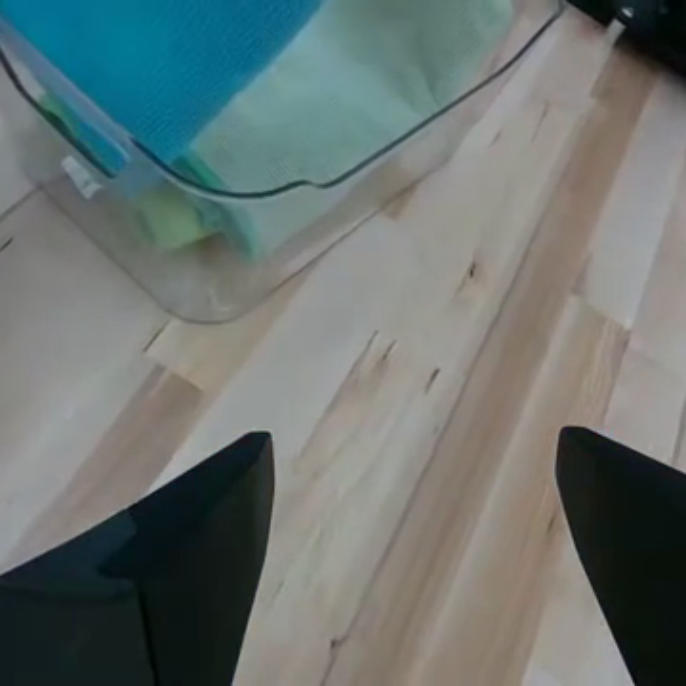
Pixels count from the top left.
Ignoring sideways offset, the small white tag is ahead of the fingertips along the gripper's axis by 221 mm.
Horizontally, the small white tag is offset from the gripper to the left.
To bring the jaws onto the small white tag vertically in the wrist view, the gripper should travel 31 mm up.
